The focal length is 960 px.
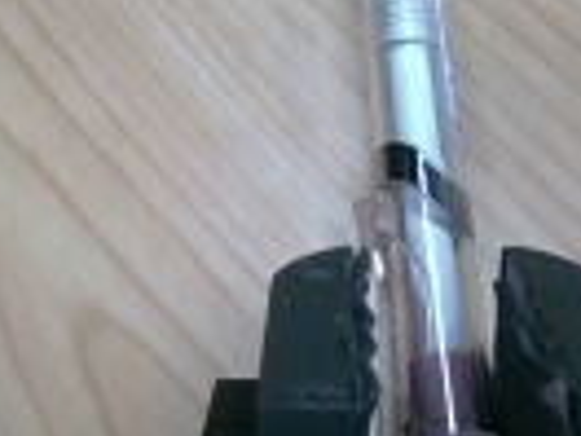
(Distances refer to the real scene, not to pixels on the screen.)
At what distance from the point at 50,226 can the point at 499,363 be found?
0.06 meters

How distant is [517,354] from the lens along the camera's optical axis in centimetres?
8.4

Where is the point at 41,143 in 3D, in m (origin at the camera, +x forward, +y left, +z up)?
(0.133, 0.033, 0.010)

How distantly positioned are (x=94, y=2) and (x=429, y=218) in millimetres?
69

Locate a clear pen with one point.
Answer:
[411, 121]

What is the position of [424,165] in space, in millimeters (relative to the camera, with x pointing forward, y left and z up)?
(107, -15, 6)

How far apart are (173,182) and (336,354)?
5.7 centimetres

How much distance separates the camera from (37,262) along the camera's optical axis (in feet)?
0.40

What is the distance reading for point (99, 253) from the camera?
0.12 meters

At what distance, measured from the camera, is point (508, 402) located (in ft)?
0.28

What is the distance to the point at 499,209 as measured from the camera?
0.12 meters

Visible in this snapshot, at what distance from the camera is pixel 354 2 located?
143 mm

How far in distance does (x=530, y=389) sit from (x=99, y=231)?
0.07m

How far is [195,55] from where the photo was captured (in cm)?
14.0

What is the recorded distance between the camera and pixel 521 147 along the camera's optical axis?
0.423 feet
